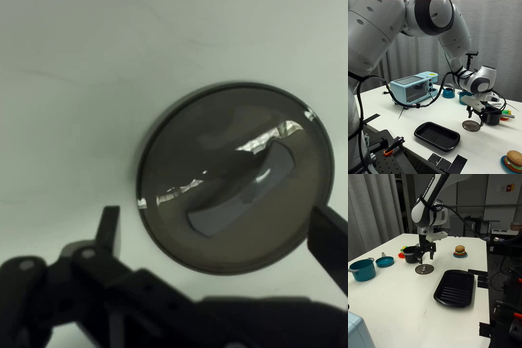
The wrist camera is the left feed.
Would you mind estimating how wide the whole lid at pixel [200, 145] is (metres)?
0.117 m
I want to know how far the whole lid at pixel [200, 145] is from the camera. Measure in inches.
7.8 in
